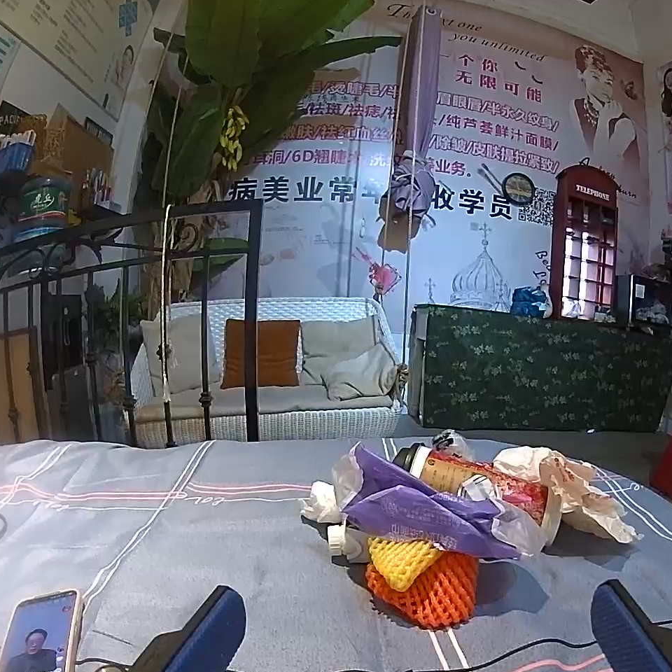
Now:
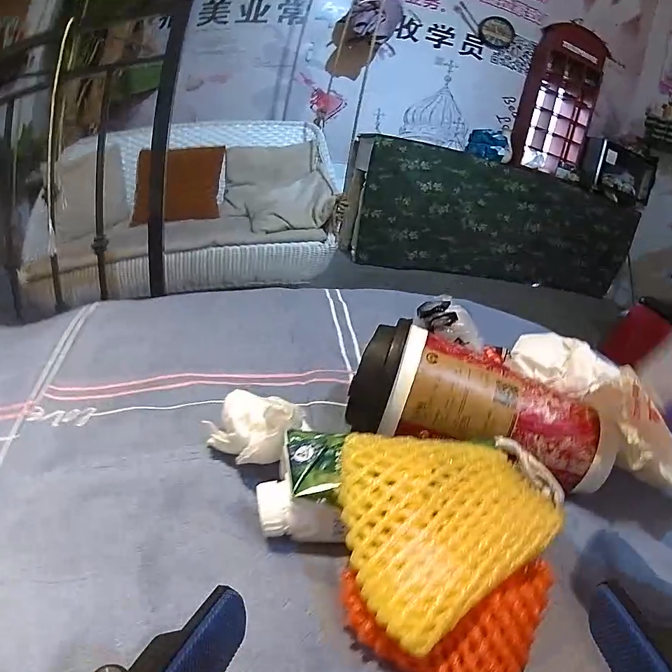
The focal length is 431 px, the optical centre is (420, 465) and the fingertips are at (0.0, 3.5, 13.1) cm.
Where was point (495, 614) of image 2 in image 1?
[447, 577]
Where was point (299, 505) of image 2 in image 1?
[350, 535]
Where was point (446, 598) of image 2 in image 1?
[412, 557]
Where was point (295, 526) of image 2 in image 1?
[348, 549]
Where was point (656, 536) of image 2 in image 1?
[597, 563]
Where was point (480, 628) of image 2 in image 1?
[439, 584]
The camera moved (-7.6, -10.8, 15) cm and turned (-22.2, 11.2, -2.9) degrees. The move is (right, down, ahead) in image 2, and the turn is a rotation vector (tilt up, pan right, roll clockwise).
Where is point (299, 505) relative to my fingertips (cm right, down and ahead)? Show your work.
Same point in image 1: (350, 535)
Lens distortion: small
Corrected for the turn = (350, 535) rotated by (22.2, -11.2, 2.9) degrees = (257, 358)
Disparity in y = 358 - 505 = -147 px
Pixels from centre = 358 - 465 = -107 px
Depth = (focal length * move down - pixels from centre * move ahead) / disparity = (431 * (-10.8) - (-107) * 15) / (-147) = (-4654.8 - (-1605)) / (-147) = -3049.8 / (-147) = 20.7 cm
Right of the camera ≈ -6.0 cm
Down from the camera ≈ 2.0 cm
Offset = (right, down, depth) - fingertips = (-6.0, 2.0, 20.7) - (0.0, 3.5, 13.1) = (-6.0, -1.5, 7.6) cm
Would closing now pinch that exact spot? no
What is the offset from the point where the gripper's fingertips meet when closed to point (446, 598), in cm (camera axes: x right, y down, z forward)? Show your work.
Same point in image 1: (412, 557)
Lens distortion: small
Corrected for the turn = (412, 557) rotated by (22.2, -11.2, 2.9) degrees = (325, 385)
Disparity in y = 385 - 598 = -213 px
Pixels from centre = 385 - 465 = -80 px
Depth = (focal length * move down - pixels from centre * move ahead) / disparity = (431 * (-10.8) - (-80) * 15) / (-213) = (-4654.8 - (-1200)) / (-213) = -3454.8 / (-213) = 16.2 cm
Right of the camera ≈ 1.0 cm
Down from the camera ≈ 5.2 cm
Offset = (right, down, depth) - fingertips = (1.0, 5.2, 16.2) - (0.0, 3.5, 13.1) = (1.0, 1.7, 3.1) cm
Would closing now pinch that exact spot? no
